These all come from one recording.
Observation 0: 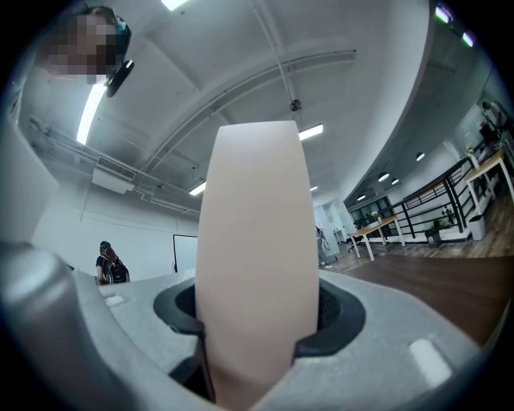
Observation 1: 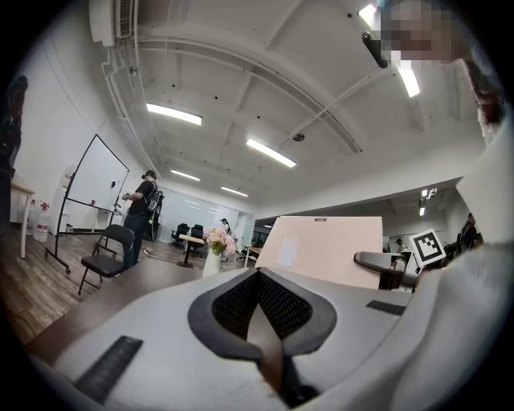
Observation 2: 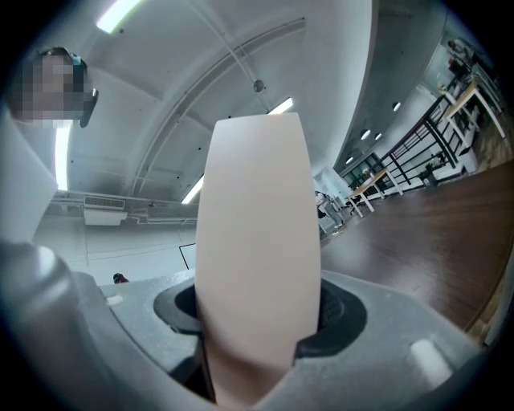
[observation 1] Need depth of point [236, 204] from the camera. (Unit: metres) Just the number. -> 6.15
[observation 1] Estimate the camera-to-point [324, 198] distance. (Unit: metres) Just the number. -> 3.10
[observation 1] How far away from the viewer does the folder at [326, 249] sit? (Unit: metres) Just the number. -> 0.27
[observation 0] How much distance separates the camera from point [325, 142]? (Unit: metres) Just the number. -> 3.45
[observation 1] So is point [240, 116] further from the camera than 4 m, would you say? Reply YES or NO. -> NO
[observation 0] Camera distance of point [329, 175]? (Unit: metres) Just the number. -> 5.39
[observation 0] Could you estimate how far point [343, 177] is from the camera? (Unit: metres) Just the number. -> 4.22
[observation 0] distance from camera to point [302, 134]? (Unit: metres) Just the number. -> 2.08
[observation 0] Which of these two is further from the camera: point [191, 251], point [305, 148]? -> point [305, 148]
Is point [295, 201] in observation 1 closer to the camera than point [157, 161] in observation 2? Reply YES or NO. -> NO
